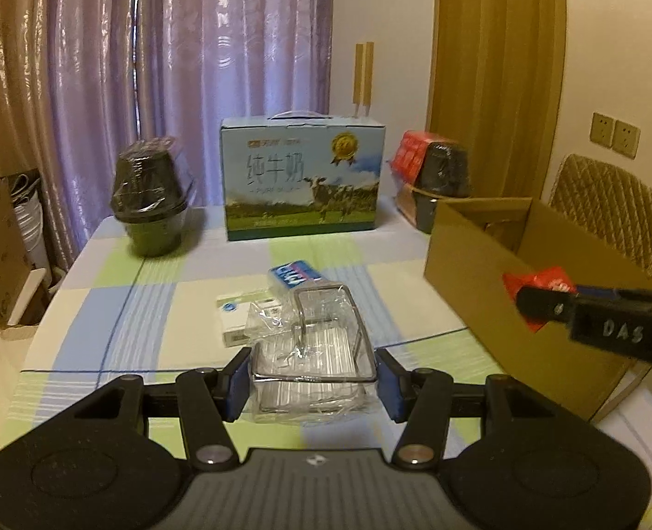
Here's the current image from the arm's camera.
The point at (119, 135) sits 1.21 metres from the camera.
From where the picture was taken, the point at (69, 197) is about 1.23 metres away.
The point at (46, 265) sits 1.19 metres from the camera.
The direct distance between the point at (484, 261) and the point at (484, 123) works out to 0.60 metres.
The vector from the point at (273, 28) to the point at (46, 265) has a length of 1.44 metres.
